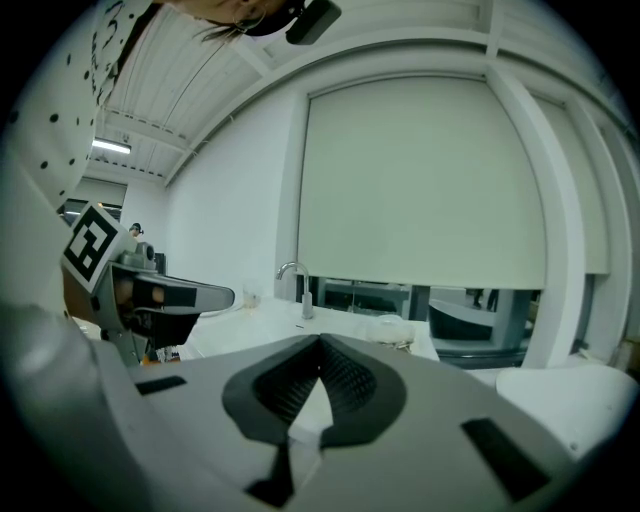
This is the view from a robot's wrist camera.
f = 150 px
depth margin the spot at <209, 136> over the spot at <268, 138> = 57.3 centimeters
depth margin the spot at <186, 246> over the spot at <285, 177> = 63.8 centimeters
depth margin the spot at <292, 178> over the spot at <423, 216> = 25.7 centimeters
range to the spot at <322, 162> = 90.6 centimeters
